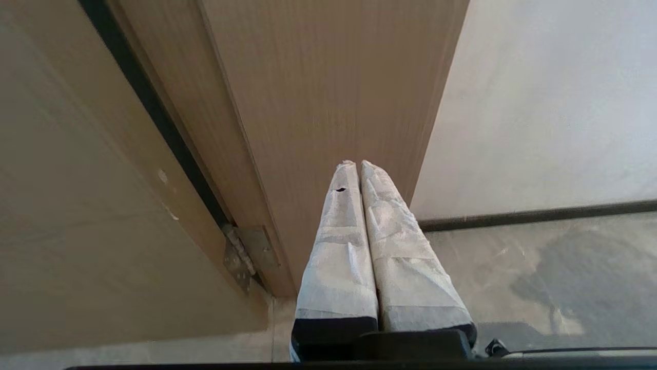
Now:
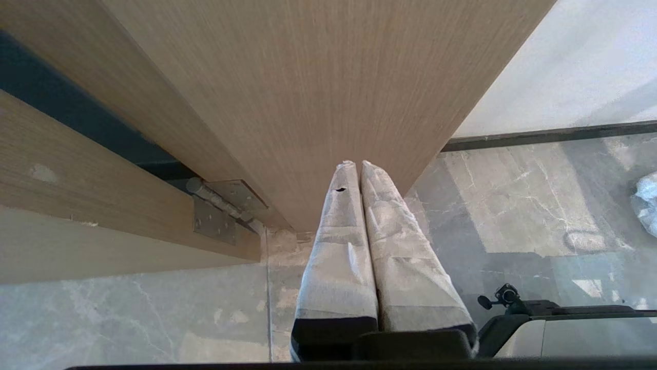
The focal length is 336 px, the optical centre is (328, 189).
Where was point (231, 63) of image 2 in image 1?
[278, 115]
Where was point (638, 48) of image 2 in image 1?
[555, 141]
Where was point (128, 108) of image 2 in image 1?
[207, 150]
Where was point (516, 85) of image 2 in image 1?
[475, 169]
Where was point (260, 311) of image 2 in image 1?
out of view
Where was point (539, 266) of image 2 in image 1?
[530, 335]
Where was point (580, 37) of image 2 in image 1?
[510, 131]
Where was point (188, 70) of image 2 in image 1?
[255, 118]
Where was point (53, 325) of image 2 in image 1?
out of view
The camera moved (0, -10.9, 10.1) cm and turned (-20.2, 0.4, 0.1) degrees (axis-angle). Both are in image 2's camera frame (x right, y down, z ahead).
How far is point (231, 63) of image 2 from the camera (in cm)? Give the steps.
Same point in image 1: (278, 115)
Lens distortion: small
Without the rotation = (278, 115) rotated by (20.2, -0.4, -0.1) degrees = (267, -26)
Shift in y = -26 - 63 = -89 px
Pixels from centre = -26 - 189 = -215 px
Depth = (focal length × move down - pixels from centre × move ahead) / shift = (336 × (-10.9) - (-215) × 10.1) / (-89) = (-3662.4 - (-2171.5)) / (-89) = -1490.9 / (-89) = 16.8 cm
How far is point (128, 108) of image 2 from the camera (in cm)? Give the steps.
Same point in image 1: (207, 150)
Lens distortion: small
Without the rotation = (207, 150) rotated by (20.2, -0.4, -0.1) degrees = (190, 19)
Shift in y = 19 - 108 = -89 px
Pixels from centre = 19 - 189 = -170 px
Depth = (focal length × move down - pixels from centre × move ahead) / shift = (336 × (-10.9) - (-170) × 10.1) / (-89) = (-3662.4 - (-1717)) / (-89) = -1945.4 / (-89) = 21.9 cm
